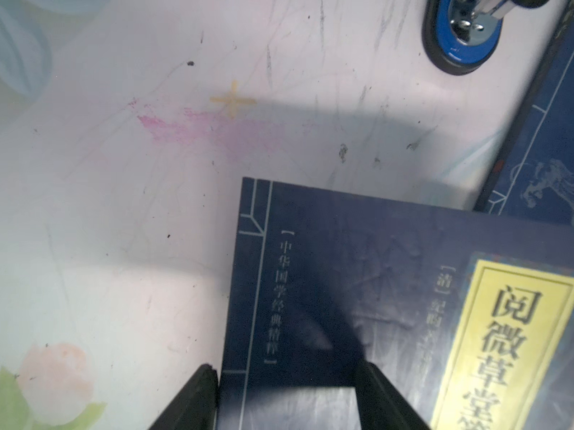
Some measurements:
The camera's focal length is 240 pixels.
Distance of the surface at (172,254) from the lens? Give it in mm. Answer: Around 132 millimetres.
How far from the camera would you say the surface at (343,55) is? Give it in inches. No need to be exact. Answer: Around 5 inches.
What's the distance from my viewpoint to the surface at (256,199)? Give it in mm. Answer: Around 80 millimetres.
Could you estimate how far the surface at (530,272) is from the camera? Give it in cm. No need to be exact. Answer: Around 9 centimetres.
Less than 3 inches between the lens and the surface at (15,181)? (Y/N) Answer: N.
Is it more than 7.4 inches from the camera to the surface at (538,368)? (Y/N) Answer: N.
